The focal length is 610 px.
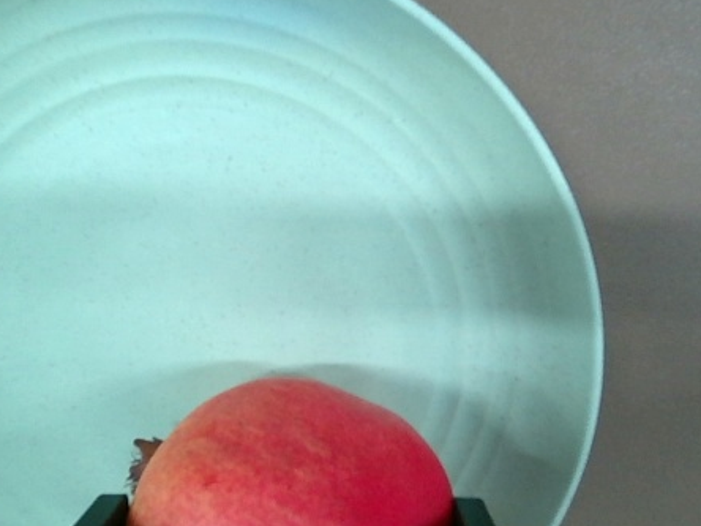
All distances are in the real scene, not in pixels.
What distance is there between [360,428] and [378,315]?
0.043m

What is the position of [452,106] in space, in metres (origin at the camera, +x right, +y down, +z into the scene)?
(0.025, -0.039, 0.156)

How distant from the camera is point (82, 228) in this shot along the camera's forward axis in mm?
170

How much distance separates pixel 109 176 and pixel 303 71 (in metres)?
0.060

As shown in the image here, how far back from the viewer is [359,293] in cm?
17.6

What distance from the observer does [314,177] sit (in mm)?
169

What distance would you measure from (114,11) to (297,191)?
0.209 feet

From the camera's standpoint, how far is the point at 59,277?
172mm

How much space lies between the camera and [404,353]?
0.590ft

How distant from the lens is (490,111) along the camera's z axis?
15.4 centimetres

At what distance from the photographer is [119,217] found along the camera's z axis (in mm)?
170

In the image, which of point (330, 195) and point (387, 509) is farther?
point (330, 195)

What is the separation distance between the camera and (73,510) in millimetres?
186

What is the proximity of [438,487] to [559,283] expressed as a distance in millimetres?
63

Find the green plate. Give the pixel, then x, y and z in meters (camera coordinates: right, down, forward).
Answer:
(206,168), at (-0.040, -0.026, 0.168)

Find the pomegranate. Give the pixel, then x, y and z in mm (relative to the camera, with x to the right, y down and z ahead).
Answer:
(288,522), at (-13, 53, 122)

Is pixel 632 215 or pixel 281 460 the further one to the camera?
pixel 632 215

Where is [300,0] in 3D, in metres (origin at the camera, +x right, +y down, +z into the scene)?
(-0.012, -0.063, 0.150)

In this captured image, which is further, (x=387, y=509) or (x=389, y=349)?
(x=389, y=349)
